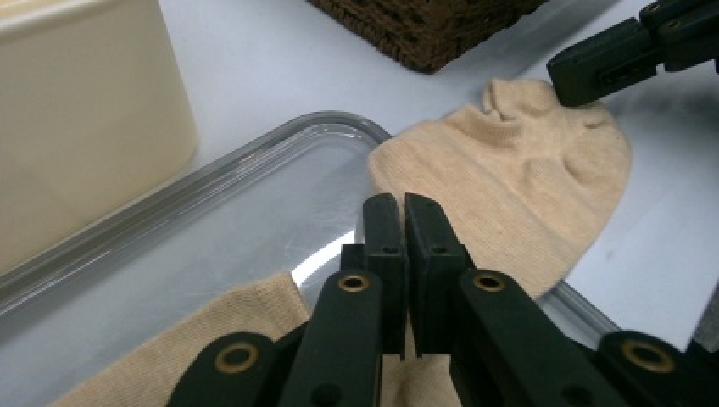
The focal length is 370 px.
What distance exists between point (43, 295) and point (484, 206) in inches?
6.24

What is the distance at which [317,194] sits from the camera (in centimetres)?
15.4

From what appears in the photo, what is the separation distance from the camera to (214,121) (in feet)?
0.559

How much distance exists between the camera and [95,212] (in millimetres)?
132

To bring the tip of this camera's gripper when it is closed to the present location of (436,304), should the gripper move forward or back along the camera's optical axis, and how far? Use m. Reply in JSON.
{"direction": "back", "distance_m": 0.038}

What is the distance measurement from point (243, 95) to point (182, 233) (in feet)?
0.253

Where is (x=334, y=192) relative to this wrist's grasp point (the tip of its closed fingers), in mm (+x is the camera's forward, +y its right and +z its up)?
(41, -20, 12)

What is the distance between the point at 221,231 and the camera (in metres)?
0.141

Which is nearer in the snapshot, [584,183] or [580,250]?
[580,250]

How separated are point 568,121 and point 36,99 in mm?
206

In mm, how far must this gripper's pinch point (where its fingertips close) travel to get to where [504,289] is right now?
51

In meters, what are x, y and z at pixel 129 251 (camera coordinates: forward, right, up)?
(0.133, -0.084, -0.017)

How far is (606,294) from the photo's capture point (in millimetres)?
141

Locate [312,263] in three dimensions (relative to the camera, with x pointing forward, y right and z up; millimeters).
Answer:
(137, -18, -22)

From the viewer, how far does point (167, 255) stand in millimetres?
134

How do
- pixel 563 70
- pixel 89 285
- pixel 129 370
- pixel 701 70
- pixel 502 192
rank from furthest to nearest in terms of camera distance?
pixel 701 70 → pixel 563 70 → pixel 502 192 → pixel 89 285 → pixel 129 370

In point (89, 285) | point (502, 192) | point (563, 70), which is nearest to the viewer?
point (89, 285)

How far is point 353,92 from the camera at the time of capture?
190 mm

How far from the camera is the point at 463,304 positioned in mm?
66

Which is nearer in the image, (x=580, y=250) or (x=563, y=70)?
(x=580, y=250)

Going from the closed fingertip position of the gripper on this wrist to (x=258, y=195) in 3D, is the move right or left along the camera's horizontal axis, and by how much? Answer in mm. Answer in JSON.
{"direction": "left", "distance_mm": 51}

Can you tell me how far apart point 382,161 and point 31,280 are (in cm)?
12.8

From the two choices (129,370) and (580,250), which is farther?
(580,250)

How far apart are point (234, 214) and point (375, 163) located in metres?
0.059

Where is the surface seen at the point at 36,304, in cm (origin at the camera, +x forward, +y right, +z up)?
(12.1, -10.7, -3.3)

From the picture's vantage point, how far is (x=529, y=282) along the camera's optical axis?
0.122 m

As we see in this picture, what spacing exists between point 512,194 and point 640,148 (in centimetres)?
8.9
